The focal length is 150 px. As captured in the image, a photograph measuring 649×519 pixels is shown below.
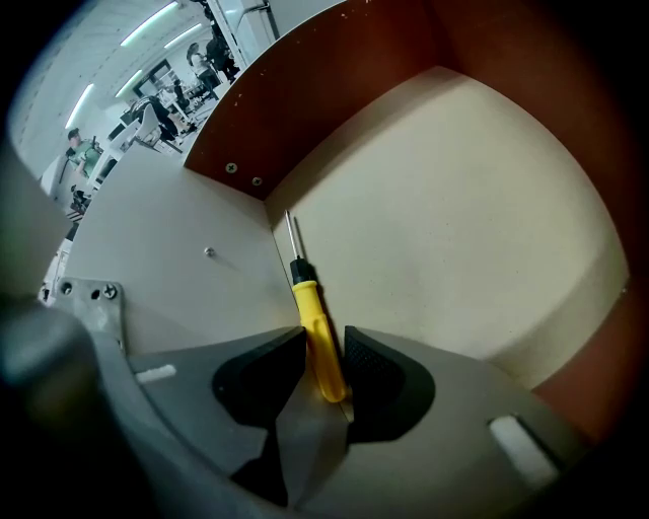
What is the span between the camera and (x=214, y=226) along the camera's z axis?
107 millimetres

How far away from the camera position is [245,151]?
122 mm

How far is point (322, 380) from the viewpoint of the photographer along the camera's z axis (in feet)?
0.310

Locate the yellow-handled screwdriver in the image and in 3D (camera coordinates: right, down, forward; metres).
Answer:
(315,340), at (-0.006, 0.063, 0.102)

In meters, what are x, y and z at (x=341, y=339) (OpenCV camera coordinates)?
(0.013, 0.065, 0.107)

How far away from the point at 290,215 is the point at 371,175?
84 mm

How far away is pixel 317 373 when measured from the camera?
0.096 metres

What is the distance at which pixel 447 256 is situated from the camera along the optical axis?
0.237 ft

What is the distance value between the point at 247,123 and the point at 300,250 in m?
0.126

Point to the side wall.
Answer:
(183, 244)

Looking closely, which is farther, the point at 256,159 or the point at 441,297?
the point at 256,159

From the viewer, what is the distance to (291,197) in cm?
14.9

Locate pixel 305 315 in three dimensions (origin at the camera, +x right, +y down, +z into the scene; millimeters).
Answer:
(-13, 46, 108)

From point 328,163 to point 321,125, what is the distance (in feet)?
0.142

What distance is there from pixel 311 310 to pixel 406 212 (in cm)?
9.4

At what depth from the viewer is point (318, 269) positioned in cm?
12.5

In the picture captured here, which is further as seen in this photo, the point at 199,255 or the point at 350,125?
the point at 350,125

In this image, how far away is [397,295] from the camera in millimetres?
86

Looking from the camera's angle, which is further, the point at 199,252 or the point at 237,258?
the point at 237,258
